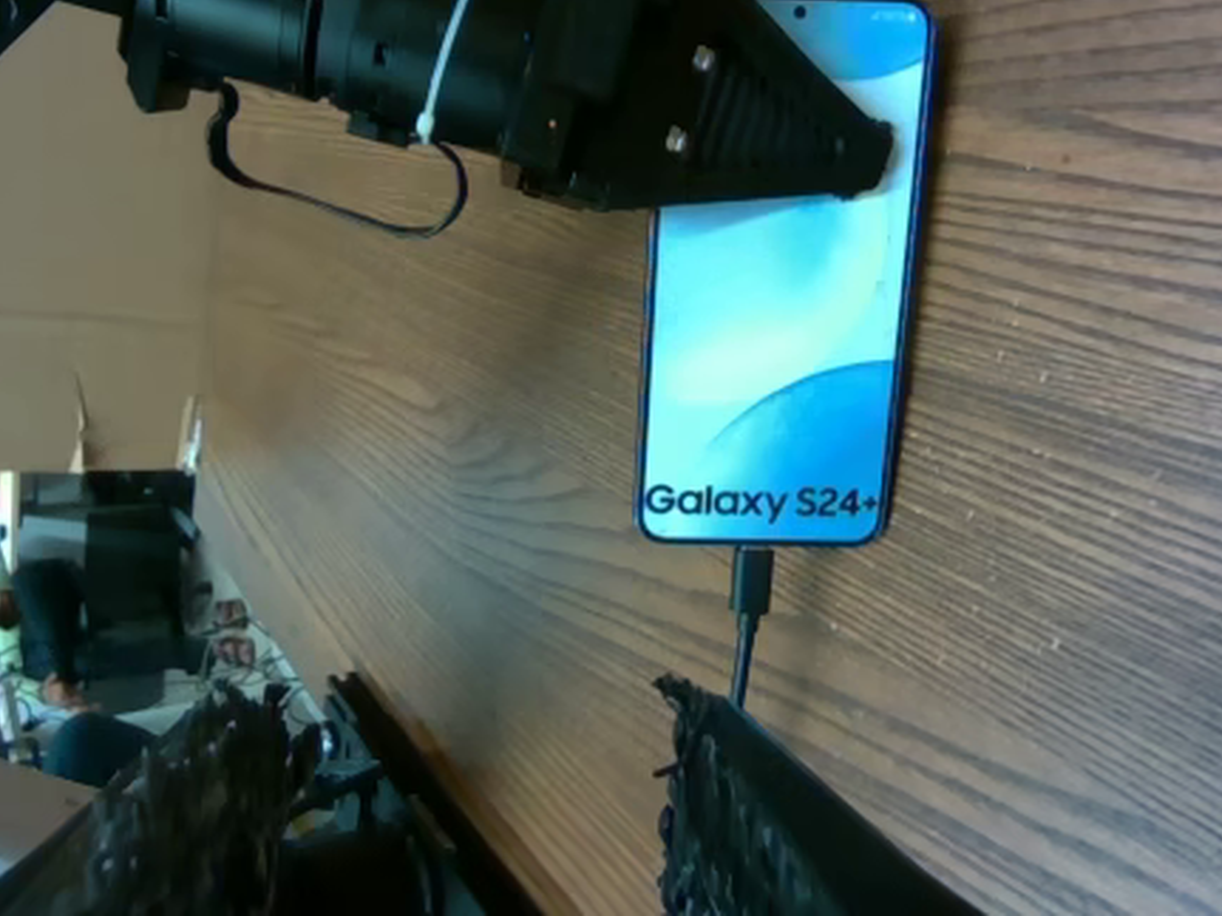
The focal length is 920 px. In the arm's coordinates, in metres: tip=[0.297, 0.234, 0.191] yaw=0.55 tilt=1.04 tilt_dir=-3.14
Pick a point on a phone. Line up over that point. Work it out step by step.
Phone: pixel (775, 273)
Spot straight below the gripper: (1220, 576)
Error right in the picture ≈ -0.092 m
Error up in the picture ≈ 0.078 m
Picture right, in the arm's axes = (cos(yaw), sin(yaw)) = (cos(0.55), sin(0.55)) = (0.853, 0.523)
Picture up, in the arm's axes = (-sin(yaw), cos(yaw)) = (-0.523, 0.853)
Move = error right × picture right + error up × picture up = -0.092 × (0.853, 0.523) + 0.078 × (-0.523, 0.853) = (-0.119, 0.018) m
Target = tip + move = (0.297, 0.234) + (-0.119, 0.018) = (0.178, 0.252) m
Length of the move = √((-0.119)² + 0.018²) = 0.120 m
Lined up already (within 0.02 m)? 0.120 ≥ 0.02, so no
